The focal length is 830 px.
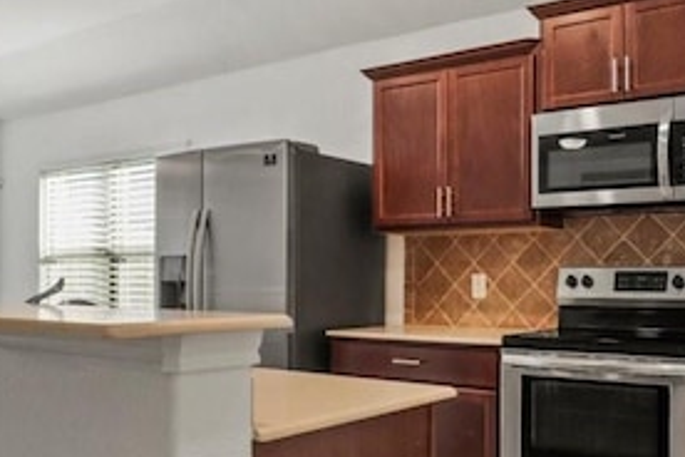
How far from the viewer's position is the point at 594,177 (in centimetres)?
333

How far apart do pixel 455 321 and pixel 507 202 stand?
0.81 meters

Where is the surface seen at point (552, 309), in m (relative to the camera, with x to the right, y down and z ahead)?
(0.98, 0.38, 3.83)

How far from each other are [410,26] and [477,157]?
3.28 ft

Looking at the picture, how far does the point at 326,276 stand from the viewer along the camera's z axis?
3.98m

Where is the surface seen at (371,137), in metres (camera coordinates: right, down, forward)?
(0.16, -0.48, 4.49)

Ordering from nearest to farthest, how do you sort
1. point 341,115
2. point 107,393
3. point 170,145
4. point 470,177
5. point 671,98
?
1. point 107,393
2. point 671,98
3. point 470,177
4. point 341,115
5. point 170,145

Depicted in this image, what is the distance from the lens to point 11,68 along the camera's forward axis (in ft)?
19.8

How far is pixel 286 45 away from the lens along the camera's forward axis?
4.84 meters

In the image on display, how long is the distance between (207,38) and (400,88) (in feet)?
5.00

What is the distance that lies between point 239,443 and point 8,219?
606 cm

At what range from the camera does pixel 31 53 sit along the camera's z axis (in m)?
5.77

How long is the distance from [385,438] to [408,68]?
2.60 m

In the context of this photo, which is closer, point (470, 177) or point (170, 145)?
point (470, 177)

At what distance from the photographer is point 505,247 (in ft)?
13.1

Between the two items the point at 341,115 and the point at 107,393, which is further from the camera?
the point at 341,115

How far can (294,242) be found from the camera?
12.5 feet

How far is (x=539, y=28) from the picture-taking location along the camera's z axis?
3.80 m

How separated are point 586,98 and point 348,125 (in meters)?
1.59

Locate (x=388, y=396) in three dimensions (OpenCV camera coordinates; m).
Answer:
(0.09, 0.34, 1.66)

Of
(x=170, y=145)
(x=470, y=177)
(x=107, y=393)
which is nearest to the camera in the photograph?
(x=107, y=393)

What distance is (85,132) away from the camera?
20.6ft

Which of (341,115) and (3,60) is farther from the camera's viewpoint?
(3,60)
